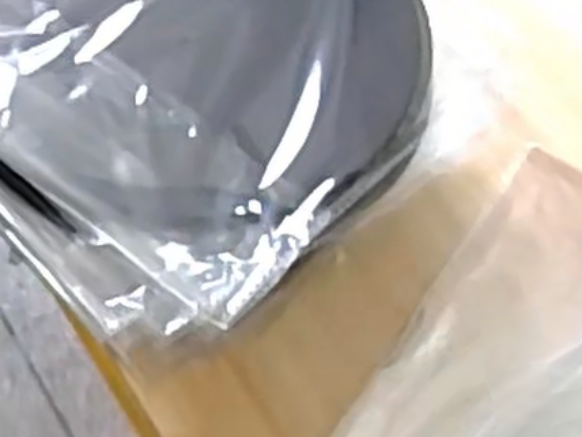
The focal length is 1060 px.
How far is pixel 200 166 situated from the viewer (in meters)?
0.489

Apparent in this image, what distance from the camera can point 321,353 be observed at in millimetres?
588

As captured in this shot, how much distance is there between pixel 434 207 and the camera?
637 millimetres

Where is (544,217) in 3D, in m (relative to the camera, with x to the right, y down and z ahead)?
(0.154, 0.000, 0.656)

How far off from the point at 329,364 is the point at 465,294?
94 mm

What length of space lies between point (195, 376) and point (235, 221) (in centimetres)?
12.3

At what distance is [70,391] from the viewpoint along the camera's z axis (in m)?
1.423

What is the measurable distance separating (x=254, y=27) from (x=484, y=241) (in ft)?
0.654

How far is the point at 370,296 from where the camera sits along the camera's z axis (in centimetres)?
60.6

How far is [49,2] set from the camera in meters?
0.531

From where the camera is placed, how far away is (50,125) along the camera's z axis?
1.610ft

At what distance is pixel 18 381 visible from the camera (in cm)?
142.1

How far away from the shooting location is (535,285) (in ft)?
2.064

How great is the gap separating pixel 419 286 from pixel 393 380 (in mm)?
63

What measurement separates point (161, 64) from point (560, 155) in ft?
0.934

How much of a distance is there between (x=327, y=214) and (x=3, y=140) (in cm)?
14.9

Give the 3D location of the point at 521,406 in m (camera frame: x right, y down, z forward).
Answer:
(0.127, 0.103, 0.581)

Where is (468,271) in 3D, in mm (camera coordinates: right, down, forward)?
(104, 32, 629)
